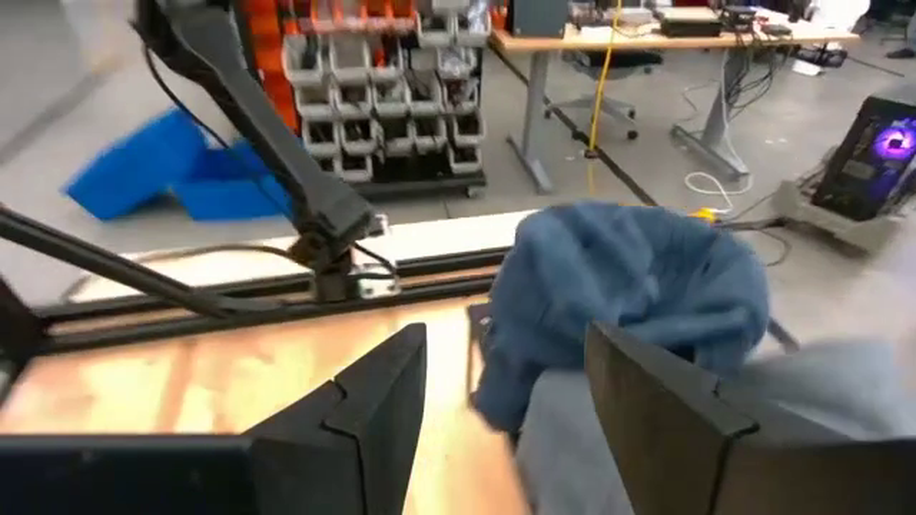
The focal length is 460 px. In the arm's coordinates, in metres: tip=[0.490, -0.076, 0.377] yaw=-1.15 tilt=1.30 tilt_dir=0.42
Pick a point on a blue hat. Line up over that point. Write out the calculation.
Blue hat: pixel (630, 286)
Going straight down, the gripper lands: below the picture
Gap right in the picture ≈ 0.093 m
Gap up in the picture ≈ 0.138 m
Picture right, in the arm's axes = (cos(yaw), sin(yaw)) = (cos(-1.15), sin(-1.15)) = (0.408, -0.913)
Picture up, in the arm's axes = (-sin(yaw), cos(yaw)) = (0.913, 0.408)
Move = gap right × picture right + gap up × picture up = 0.093 × (0.408, -0.913) + 0.138 × (0.913, 0.408) = (0.164, -0.029) m
Target = tip + move = (0.490, -0.076) + (0.164, -0.029) = (0.654, -0.105) m
Length of the move = √(0.164² + (-0.029)²) = 0.167 m
Lined up already (within 0.02 m)? 0.167 ≥ 0.02, so no
